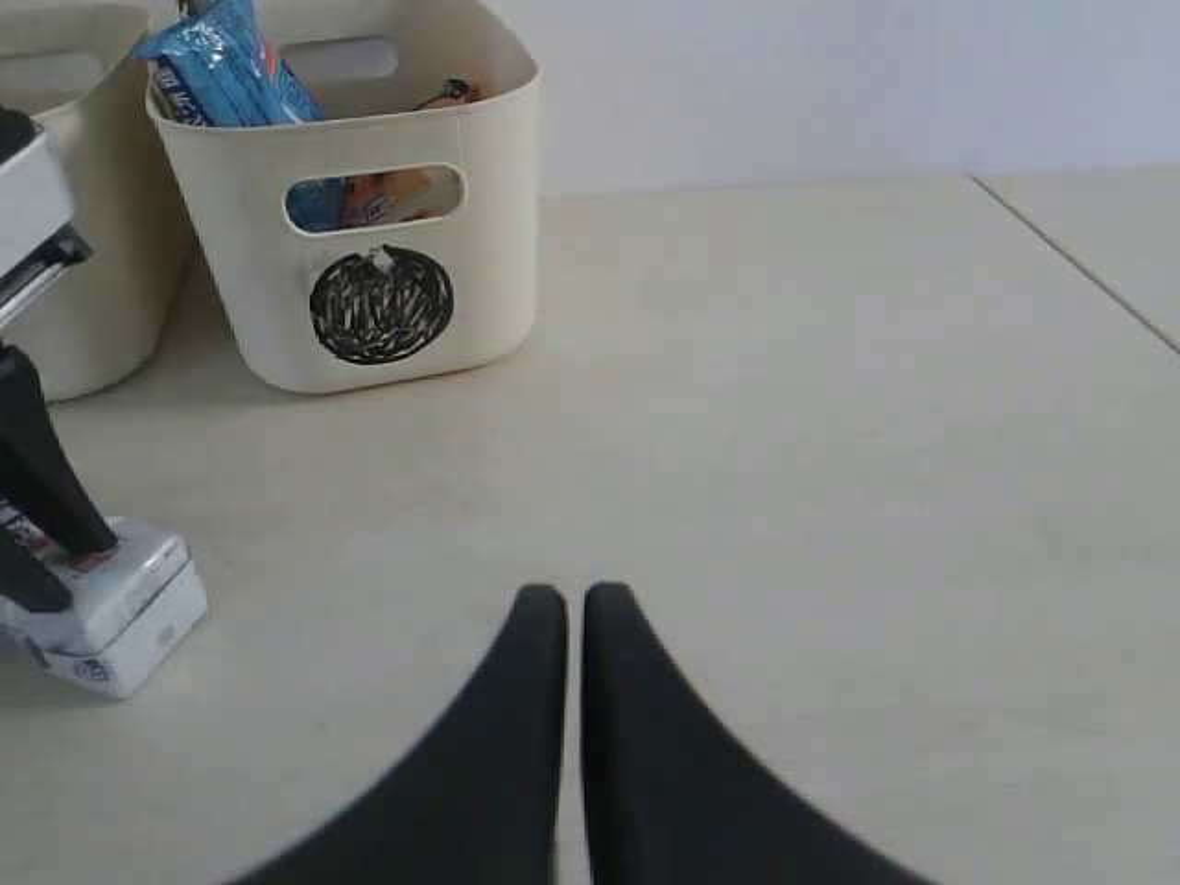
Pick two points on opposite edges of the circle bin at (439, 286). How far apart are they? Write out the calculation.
Physical span ~ 15.7 cm
Opposite edges: (185, 196), (535, 196)
Apparent span = 535 - 185 = 350 px
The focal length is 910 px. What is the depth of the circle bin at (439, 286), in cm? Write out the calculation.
Distance from the camera = focal length * physical span / apparent span = 910 * 15.7 / 350 = 40.8 cm
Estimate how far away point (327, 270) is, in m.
0.418
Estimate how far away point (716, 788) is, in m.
0.072
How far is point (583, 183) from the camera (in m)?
0.663
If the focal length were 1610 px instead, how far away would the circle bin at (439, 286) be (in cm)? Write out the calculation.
Distance from the camera = focal length * physical span / apparent span = 1610 * 15.7 / 350 = 72.2 cm
